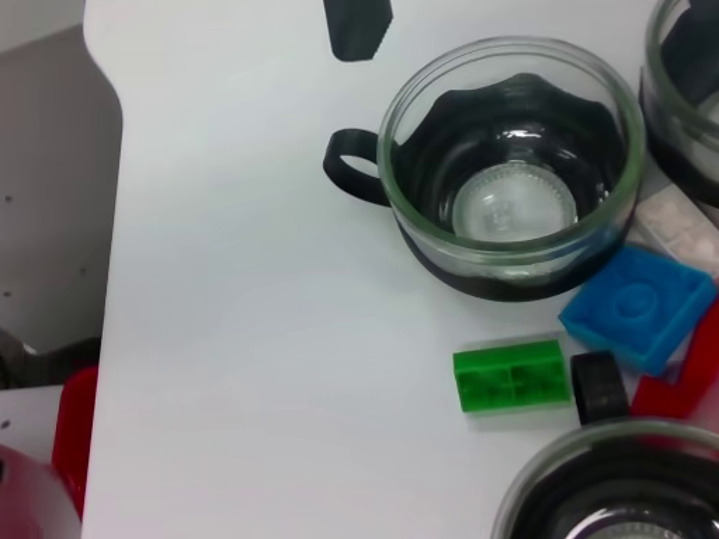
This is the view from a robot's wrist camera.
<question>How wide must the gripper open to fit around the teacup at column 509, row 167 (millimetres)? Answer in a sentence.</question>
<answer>That'd be about 81 millimeters.</answer>
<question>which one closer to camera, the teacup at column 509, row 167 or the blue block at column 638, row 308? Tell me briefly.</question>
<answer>The blue block.</answer>
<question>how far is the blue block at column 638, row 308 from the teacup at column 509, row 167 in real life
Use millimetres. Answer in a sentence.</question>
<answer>I'd say 68 millimeters.</answer>
